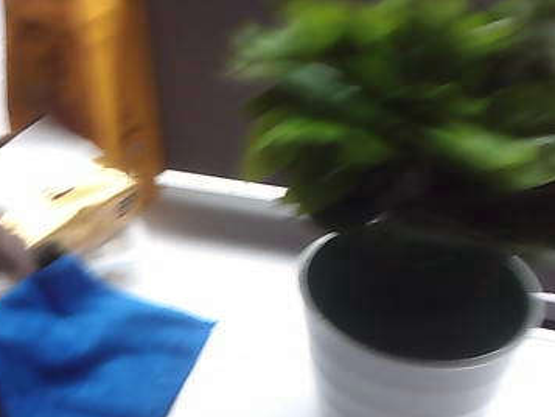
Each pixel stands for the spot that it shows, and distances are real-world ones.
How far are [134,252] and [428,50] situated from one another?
40.4 cm

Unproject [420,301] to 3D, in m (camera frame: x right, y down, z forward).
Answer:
(0.096, 0.063, 0.481)

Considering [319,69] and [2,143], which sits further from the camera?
[2,143]

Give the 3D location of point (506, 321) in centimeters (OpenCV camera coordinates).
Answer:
(14.8, 7.4, 47.1)

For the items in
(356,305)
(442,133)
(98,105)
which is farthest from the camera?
(98,105)

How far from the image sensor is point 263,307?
669 mm

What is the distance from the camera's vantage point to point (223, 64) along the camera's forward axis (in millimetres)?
740

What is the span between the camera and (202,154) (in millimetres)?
813

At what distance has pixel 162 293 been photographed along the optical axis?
0.686 m

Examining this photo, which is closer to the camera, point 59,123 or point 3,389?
point 3,389

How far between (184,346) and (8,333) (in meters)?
0.152

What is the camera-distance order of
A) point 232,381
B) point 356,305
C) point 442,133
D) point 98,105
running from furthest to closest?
point 98,105 > point 232,381 > point 356,305 > point 442,133

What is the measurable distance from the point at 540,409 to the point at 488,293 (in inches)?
5.65

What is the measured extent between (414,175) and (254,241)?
40.5cm

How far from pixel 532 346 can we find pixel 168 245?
37.0cm

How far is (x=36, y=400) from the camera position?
1.793ft

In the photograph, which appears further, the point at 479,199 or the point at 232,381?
the point at 232,381

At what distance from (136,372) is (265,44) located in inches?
12.20

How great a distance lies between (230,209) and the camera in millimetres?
816

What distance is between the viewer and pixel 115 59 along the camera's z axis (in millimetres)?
711

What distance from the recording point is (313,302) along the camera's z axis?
0.482m

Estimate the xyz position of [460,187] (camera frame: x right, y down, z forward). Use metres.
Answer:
(0.091, -0.010, 0.367)

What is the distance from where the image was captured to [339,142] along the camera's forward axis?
344 millimetres
